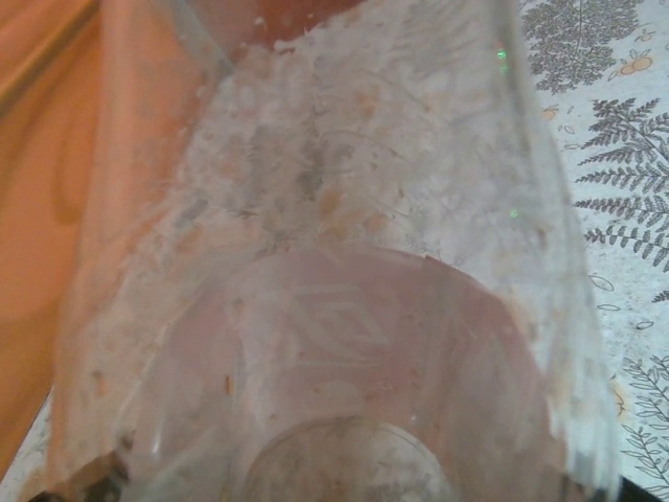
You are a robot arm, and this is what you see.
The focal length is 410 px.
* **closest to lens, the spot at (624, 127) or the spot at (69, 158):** The spot at (624, 127)
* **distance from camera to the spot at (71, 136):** 53 centimeters
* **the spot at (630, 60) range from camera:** 26 centimeters
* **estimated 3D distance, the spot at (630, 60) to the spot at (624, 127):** 6 centimeters
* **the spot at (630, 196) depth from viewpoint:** 21 centimeters
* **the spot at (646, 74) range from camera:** 25 centimeters
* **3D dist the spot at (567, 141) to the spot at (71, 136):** 57 centimeters
